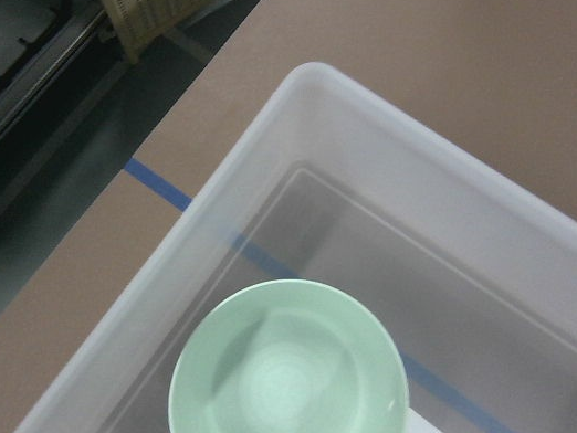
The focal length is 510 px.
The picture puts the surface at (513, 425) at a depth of 30.4 centimetres.
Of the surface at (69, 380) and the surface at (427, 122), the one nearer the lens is the surface at (69, 380).
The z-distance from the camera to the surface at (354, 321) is 28.6 centimetres.
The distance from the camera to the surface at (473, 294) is 32.0 centimetres.
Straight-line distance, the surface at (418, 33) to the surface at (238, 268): 20.6 centimetres.
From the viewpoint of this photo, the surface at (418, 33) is 36.0 centimetres away.
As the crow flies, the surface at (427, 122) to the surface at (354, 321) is 14.7 centimetres.
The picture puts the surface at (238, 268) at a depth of 31.8 centimetres.
